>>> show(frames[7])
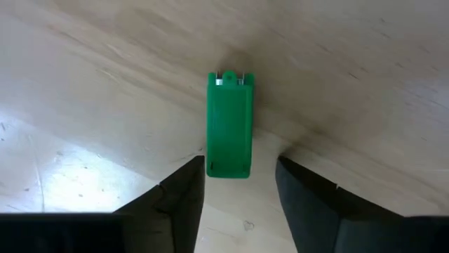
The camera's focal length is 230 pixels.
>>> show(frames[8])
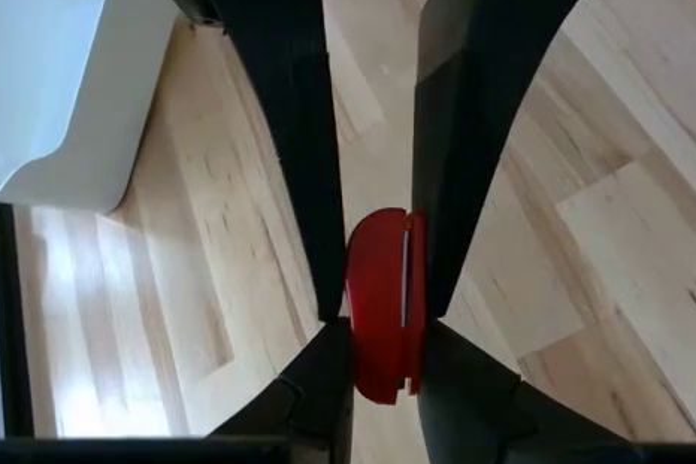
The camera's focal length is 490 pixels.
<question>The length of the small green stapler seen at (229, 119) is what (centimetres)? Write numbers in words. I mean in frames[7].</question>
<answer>four centimetres</answer>
